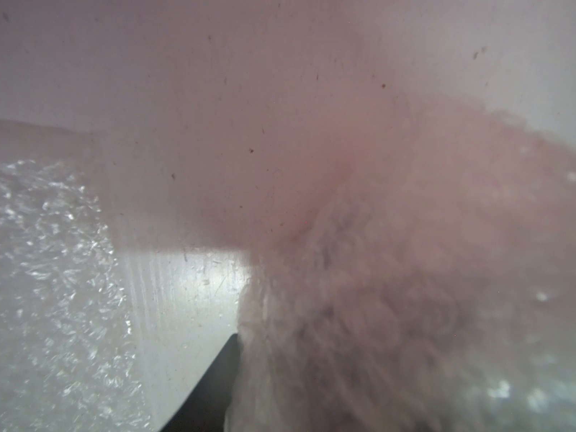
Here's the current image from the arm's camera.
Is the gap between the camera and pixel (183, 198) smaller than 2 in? no
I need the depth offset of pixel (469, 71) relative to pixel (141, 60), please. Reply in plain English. The gap is 1.0 in.
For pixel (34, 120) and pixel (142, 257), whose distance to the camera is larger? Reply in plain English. Looks like pixel (142, 257).
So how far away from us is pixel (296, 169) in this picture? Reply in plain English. 4.4 in.
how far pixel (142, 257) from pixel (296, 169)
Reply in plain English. Roughly 3.1 in.
